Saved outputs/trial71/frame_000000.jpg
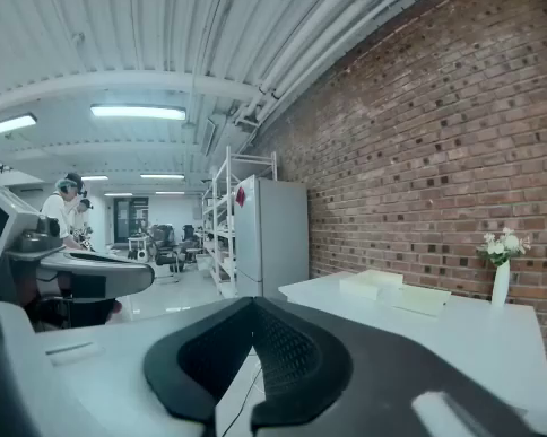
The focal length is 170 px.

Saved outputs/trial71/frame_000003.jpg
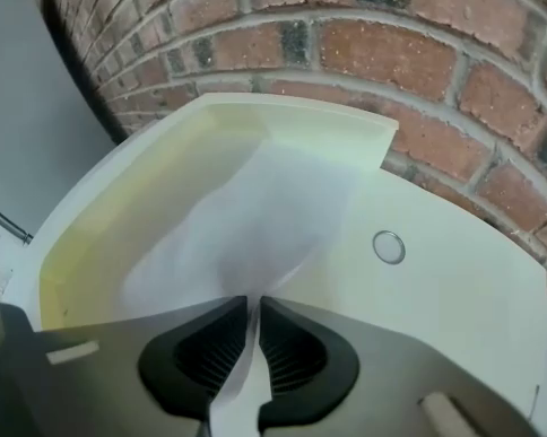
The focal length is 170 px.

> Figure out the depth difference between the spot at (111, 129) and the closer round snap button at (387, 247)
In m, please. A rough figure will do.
About 0.5 metres.
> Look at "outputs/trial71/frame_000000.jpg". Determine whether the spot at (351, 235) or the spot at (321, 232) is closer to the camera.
Should be the spot at (351, 235).
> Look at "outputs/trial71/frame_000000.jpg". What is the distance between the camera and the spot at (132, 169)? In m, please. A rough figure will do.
Estimated at 3.7 metres.
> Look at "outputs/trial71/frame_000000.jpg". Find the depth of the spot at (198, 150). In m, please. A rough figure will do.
The depth is 3.5 metres.
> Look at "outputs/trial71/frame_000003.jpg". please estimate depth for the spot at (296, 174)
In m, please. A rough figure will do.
0.2 metres from the camera.
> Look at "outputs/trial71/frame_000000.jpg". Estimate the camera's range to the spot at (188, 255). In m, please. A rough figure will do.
Estimated at 3.8 metres.
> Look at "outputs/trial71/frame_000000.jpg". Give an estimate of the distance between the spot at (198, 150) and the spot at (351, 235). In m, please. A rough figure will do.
I get 3.6 metres.
